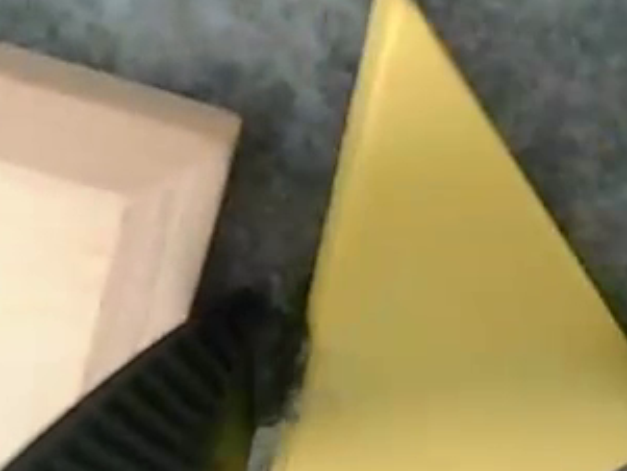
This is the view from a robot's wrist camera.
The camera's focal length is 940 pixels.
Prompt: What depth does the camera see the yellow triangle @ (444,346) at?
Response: roughly 11.3 centimetres

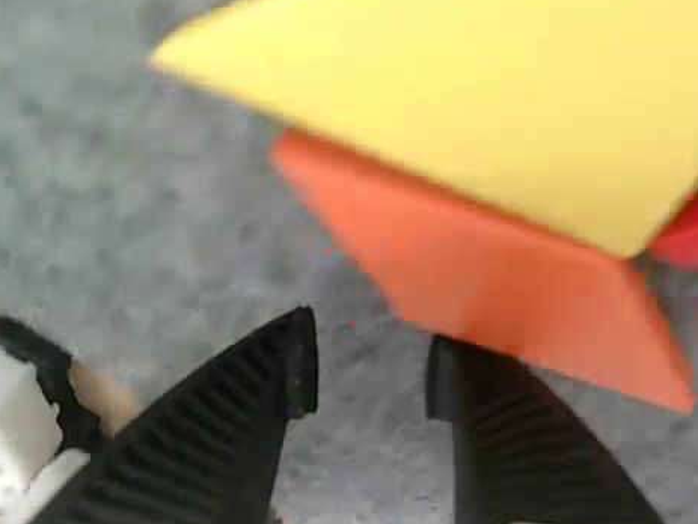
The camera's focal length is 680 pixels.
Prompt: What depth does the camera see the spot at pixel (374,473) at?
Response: roughly 15.4 centimetres

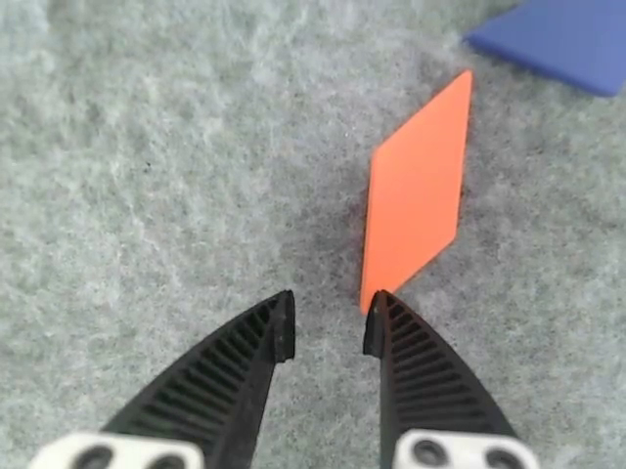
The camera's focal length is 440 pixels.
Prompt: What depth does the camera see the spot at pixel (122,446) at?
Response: roughly 7.2 centimetres

